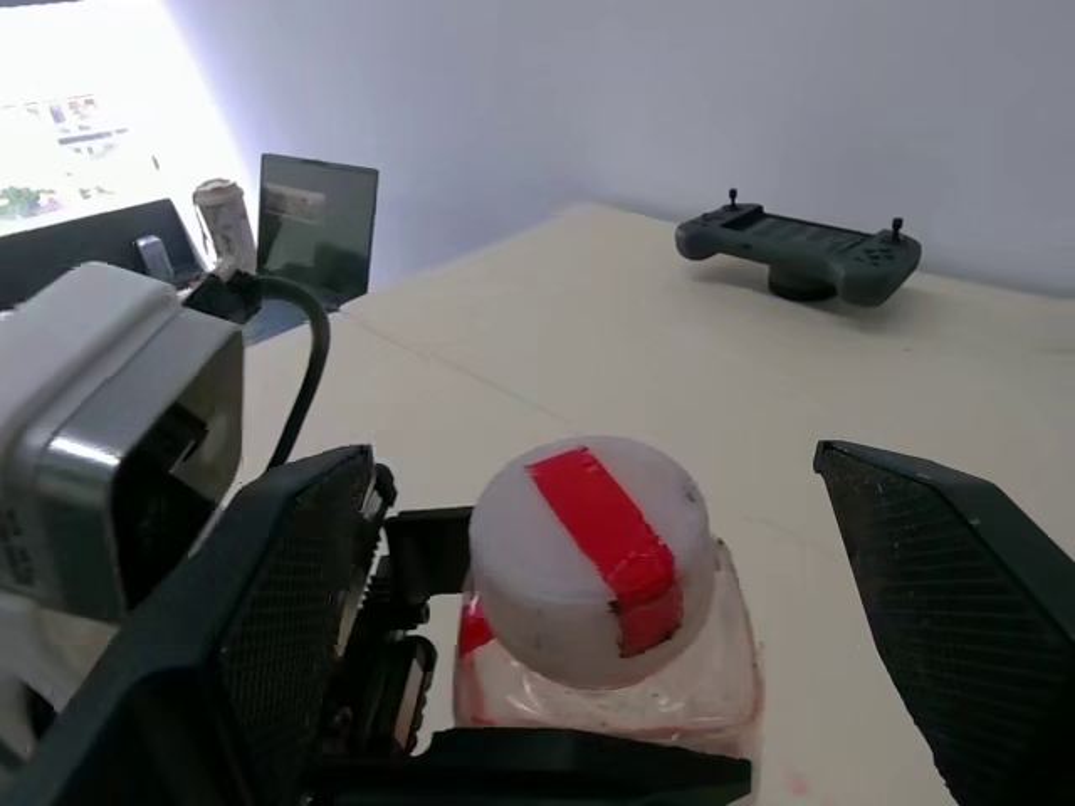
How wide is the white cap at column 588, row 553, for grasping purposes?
3.4 centimetres
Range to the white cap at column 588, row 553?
8.7 centimetres
